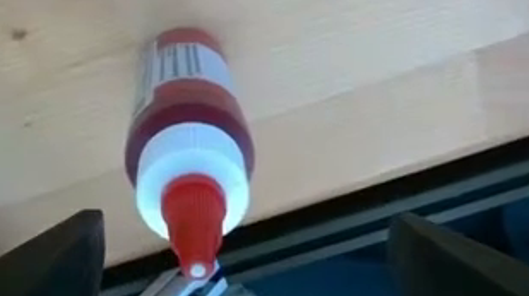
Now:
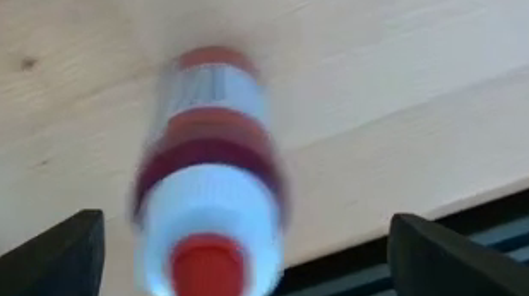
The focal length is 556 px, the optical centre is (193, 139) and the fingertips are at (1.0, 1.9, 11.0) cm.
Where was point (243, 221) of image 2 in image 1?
[224, 166]
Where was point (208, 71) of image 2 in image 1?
[184, 48]
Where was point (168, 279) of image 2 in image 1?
[161, 210]
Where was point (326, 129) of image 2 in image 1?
[281, 104]
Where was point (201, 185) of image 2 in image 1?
[189, 138]
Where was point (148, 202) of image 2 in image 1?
[142, 152]
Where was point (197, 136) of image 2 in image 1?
[183, 100]
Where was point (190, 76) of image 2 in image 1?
[169, 52]
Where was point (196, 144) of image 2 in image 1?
[183, 106]
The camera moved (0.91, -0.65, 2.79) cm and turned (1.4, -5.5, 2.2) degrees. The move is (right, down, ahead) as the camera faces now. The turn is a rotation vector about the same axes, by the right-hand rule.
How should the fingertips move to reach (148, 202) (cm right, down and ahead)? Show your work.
Match in image 1: (142, 152)
Lens distortion: small
With the camera's turn undone = (142, 152) rotated by (-1.4, 5.5, -2.2) degrees = (196, 166)
Parallax in x = 196 - 148 = 48 px
Pixels from centre = 196 - 193 = 3 px
Depth = (focal length * move right - pixels from centre * move ahead) / parallax = (556 * 0.91 - 3 * 2.79) / 48 = (505.96 - 8.37) / 48 = 497.59 / 48 = 10.4 cm
Right of the camera = (x - centre x) * depth / focal length = (148 - 193) * 10.4 / 556 = -0.8 cm
Down from the camera = (y - centre y) * depth / focal length = (202 - 139) * 10.4 / 556 = 1.2 cm
From the fingertips = (right, down, depth) - fingertips = (-0.8, 1.2, 10.4) - (1.0, 1.9, 11.0) = (-1.8, -0.7, -0.6) cm
Would closing now pinch that exact spot? yes
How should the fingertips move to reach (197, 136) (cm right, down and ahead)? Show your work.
Match in image 1: (183, 100)
Lens distortion: small
With the camera's turn undone = (183, 100) rotated by (-1.4, 5.5, -2.2) degrees = (235, 113)
Parallax in x = 235 - 197 = 38 px
Pixels from centre = 235 - 193 = 42 px
Depth = (focal length * move right - pixels from centre * move ahead) / parallax = (556 * 0.91 - 42 * 2.79) / 38 = (505.96 - 117.18) / 38 = 388.78 / 38 = 10.2 cm
Right of the camera = (x - centre x) * depth / focal length = (197 - 193) * 10.2 / 556 = 0.1 cm
Down from the camera = (y - centre y) * depth / focal length = (136 - 139) * 10.2 / 556 = -0.1 cm
From the fingertips = (right, down, depth) - fingertips = (0.1, -0.1, 10.2) - (1.0, 1.9, 11.0) = (-0.9, -2.0, -0.8) cm
Would closing now pinch that exact spot? no
